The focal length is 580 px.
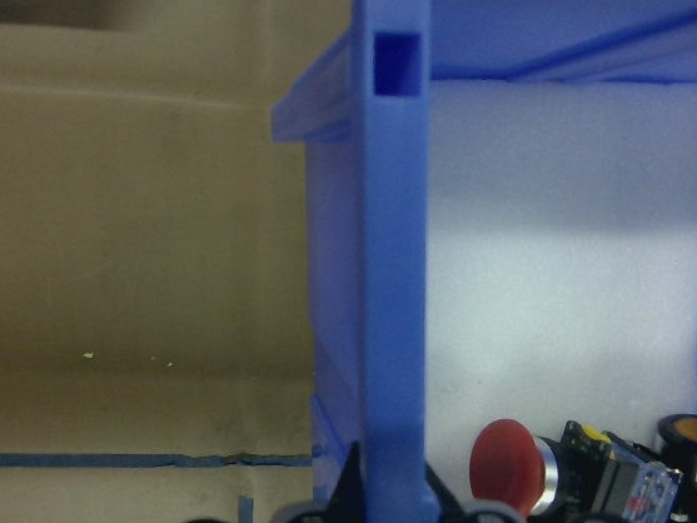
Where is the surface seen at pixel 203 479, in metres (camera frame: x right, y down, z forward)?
(-0.099, 0.149, 0.393)

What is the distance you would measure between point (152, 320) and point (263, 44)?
0.183 metres

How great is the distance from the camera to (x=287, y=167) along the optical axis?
35.7cm

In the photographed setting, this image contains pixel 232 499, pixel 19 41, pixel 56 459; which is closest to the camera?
pixel 232 499

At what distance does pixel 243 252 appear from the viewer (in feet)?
1.195

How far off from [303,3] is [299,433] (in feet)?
0.900

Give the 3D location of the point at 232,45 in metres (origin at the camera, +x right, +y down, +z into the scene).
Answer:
(-0.068, -0.126, 0.338)

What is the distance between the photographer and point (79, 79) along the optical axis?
332mm

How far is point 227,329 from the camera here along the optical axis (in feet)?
1.226

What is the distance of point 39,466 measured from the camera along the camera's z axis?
1.235 ft

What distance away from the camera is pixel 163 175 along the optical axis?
349mm

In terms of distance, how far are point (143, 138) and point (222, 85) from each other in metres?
0.056

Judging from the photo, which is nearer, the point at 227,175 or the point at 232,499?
the point at 232,499

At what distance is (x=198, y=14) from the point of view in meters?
0.333

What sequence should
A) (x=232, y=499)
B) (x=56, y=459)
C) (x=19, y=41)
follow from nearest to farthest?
(x=232, y=499), (x=19, y=41), (x=56, y=459)

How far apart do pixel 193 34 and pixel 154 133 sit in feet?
0.201

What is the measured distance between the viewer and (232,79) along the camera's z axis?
342 millimetres

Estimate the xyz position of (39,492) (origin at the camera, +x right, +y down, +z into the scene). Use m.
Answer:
(-0.205, 0.154, 0.380)

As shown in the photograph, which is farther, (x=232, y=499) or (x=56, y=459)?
(x=56, y=459)

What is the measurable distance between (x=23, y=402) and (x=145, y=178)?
0.543 ft

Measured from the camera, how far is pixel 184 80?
0.339 m

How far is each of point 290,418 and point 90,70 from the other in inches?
9.83
